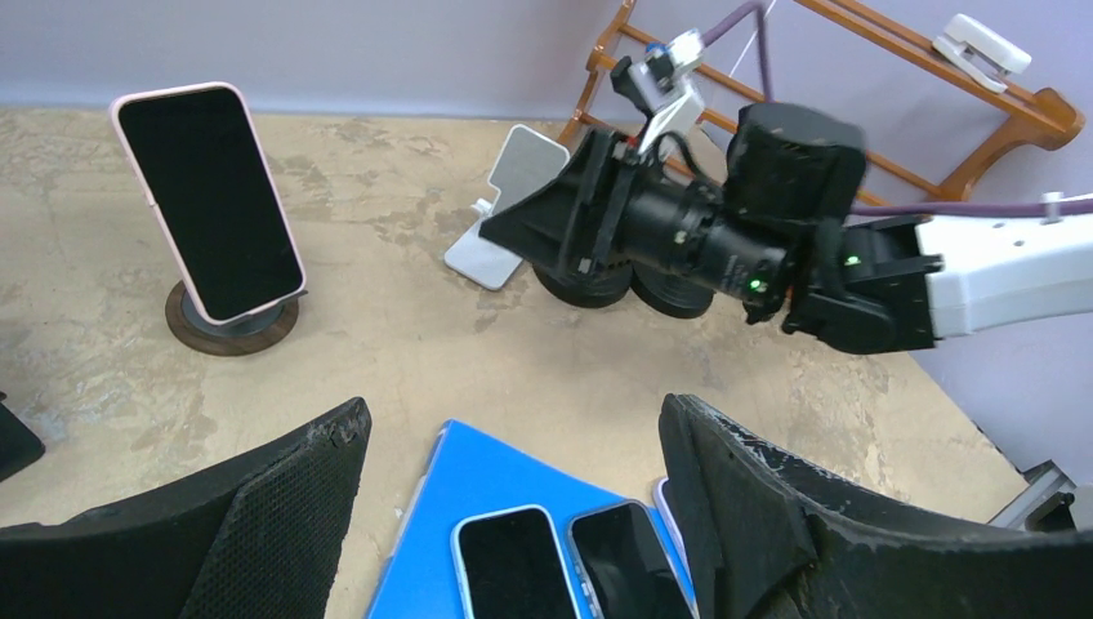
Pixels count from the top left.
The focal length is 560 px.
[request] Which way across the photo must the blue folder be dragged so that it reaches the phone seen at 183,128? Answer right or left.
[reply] left
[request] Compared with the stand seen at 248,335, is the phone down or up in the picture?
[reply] up
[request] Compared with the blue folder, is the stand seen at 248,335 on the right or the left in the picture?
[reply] left
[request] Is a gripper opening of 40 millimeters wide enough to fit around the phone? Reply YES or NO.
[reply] NO
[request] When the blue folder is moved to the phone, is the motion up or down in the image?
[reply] up
